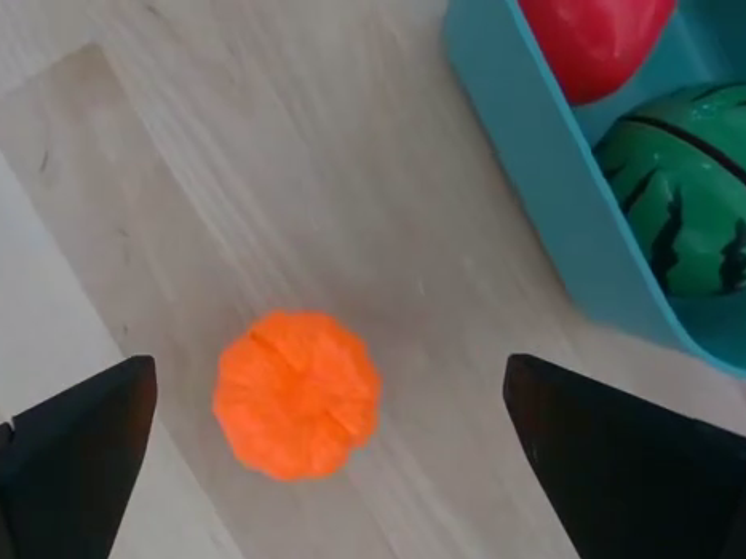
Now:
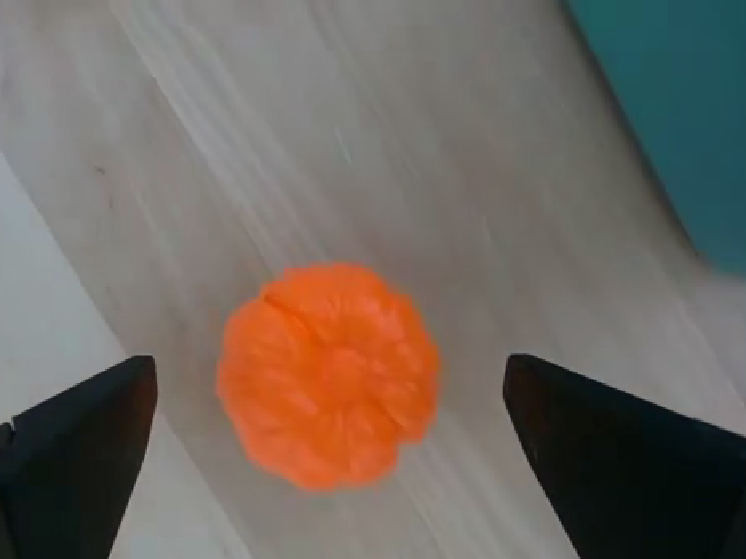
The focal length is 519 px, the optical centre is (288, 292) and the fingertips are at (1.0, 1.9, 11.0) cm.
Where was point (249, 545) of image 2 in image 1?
[232, 531]
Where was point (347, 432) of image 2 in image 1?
[311, 439]
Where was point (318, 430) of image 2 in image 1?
[290, 438]
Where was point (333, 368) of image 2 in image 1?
[302, 391]
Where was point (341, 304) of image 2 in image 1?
[308, 342]
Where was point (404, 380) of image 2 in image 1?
[355, 401]
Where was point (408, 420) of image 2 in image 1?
[357, 431]
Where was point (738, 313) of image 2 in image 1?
[611, 353]
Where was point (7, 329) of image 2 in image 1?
[35, 352]
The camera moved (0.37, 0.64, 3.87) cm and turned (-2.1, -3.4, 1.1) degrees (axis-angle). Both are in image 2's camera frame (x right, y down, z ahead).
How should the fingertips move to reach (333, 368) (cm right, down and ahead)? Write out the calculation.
Same point in image 1: (302, 391)
Lens distortion: small
Corrected for the turn = (302, 391) rotated by (2.1, 3.4, -1.1) degrees = (334, 371)
Parallax in y = 371 - 368 = 3 px, too small to triangulate
Estimated depth: about 10.8 cm
Right of the camera = (x - centre x) * depth / focal length = (333 - 288) * 10.8 / 519 = 0.9 cm
Down from the camera = (y - centre y) * depth / focal length = (368 - 292) * 10.8 / 519 = 1.6 cm
From the fingertips = (right, down, depth) - fingertips = (0.9, 1.6, 10.8) - (1.0, 1.9, 11.0) = (-0.1, -0.3, -0.2) cm
Would closing now pinch that exact spot? yes
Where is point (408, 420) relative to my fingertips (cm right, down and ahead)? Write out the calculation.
Same point in image 1: (357, 431)
Lens distortion: small
Corrected for the turn = (357, 431) rotated by (2.1, 3.4, -1.1) degrees = (390, 410)
Parallax in x = 390 - 408 = -18 px
Pixels from centre = 390 - 288 = 102 px
Depth = (focal length * move right - pixels from centre * move ahead) / parallax = (519 * 0.37 - 102 * 3.87) / (-18) = (192.03 - 394.74) / (-18) = -202.71 / (-18) = 11.3 cm
Right of the camera = (x - centre x) * depth / focal length = (408 - 288) * 11.3 / 519 = 2.6 cm
Down from the camera = (y - centre y) * depth / focal length = (420 - 292) * 11.3 / 519 = 2.8 cm
From the fingertips = (right, down, depth) - fingertips = (2.6, 2.8, 11.3) - (1.0, 1.9, 11.0) = (1.6, 0.9, 0.3) cm
Would closing now pinch that exact spot? yes
